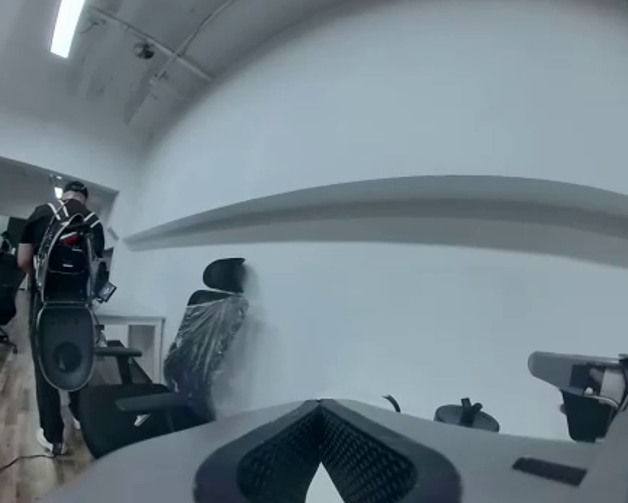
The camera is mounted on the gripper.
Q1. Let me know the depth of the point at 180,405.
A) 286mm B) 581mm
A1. B) 581mm

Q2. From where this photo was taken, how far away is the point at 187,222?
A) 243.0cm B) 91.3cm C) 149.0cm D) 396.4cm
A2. C) 149.0cm

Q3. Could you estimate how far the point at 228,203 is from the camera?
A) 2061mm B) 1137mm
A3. B) 1137mm

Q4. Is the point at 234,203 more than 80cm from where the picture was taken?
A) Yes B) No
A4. A) Yes

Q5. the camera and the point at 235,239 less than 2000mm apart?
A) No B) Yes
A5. B) Yes

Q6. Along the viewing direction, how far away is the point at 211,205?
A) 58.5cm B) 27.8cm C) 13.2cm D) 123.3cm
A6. D) 123.3cm

